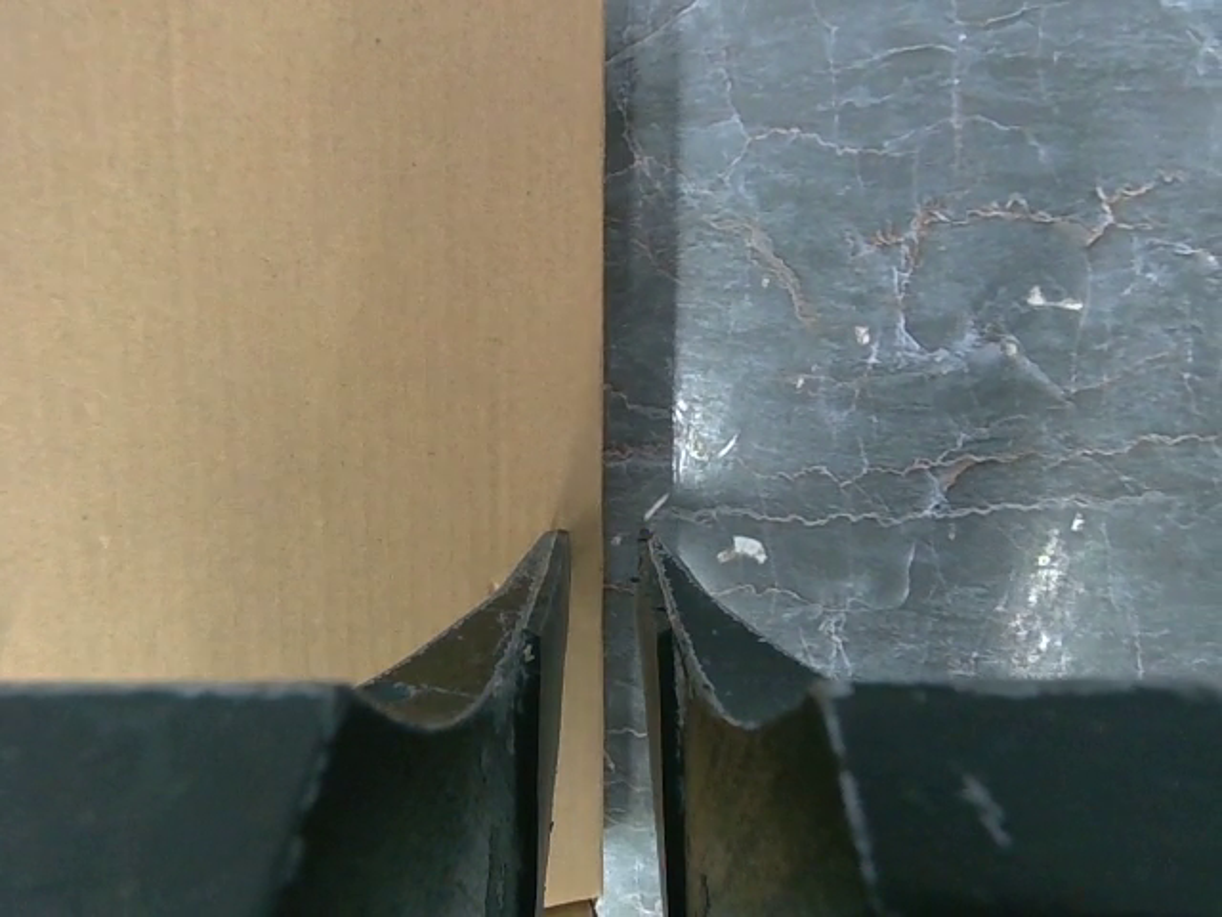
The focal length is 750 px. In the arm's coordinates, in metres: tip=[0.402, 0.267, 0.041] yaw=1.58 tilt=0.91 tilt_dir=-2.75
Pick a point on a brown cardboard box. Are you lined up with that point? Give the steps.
Brown cardboard box: pixel (302, 234)
Spot straight below the gripper: (648, 531)
Error right in the picture: about -0.061 m
Error up in the picture: about 0.066 m
Picture right, in the arm's axes = (cos(yaw), sin(yaw)) = (cos(1.58), sin(1.58)) = (-0.009, 1.000)
Picture up, in the arm's axes = (-sin(yaw), cos(yaw)) = (-1.000, -0.009)
Move = error right * picture right + error up * picture up = -0.061 * (-0.009, 1.000) + 0.066 * (-1.000, -0.009) = (-0.065, -0.062) m
Goal = tip + move = (0.402, 0.267) + (-0.065, -0.062) = (0.337, 0.205) m
Length of the move = sqrt((-0.065)^2 + (-0.062)^2) = 0.090 m
Lined up (within 0.02 m)? 0.090 >= 0.02, so no
